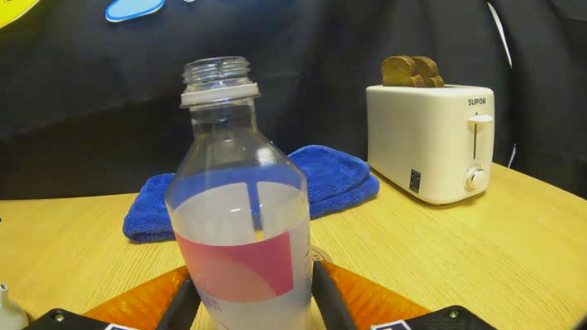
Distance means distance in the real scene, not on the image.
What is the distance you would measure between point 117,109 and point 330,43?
16.44 inches

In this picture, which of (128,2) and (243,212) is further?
(128,2)

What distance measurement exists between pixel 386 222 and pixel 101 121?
486 mm

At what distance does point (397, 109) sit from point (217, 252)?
0.342 metres

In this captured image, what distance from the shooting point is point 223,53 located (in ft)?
1.312

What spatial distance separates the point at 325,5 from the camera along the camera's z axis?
1.404ft

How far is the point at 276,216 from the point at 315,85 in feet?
1.386

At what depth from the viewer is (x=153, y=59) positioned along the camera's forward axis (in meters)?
0.363

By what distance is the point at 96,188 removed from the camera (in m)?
0.407

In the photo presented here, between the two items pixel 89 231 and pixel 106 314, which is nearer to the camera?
pixel 106 314

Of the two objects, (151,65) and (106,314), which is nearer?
(106,314)

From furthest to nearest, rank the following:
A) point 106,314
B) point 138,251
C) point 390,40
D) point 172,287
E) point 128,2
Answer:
point 390,40 > point 128,2 > point 138,251 > point 172,287 > point 106,314

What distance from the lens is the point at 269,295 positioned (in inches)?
3.90

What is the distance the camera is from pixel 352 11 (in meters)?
0.449

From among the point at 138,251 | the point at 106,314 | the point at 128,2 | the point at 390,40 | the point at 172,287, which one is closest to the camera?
the point at 106,314

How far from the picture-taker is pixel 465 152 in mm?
279

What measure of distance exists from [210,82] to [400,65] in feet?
1.133

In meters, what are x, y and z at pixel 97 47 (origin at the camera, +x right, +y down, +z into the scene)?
(-0.334, -0.234, 0.318)

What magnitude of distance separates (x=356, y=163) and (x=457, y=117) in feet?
0.533

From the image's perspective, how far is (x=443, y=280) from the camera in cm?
18.9

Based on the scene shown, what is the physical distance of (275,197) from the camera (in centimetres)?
9.5

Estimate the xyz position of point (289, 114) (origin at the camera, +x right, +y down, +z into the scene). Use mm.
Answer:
(-6, -104, 470)

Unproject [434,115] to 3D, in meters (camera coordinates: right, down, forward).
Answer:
(0.171, -0.063, 0.277)
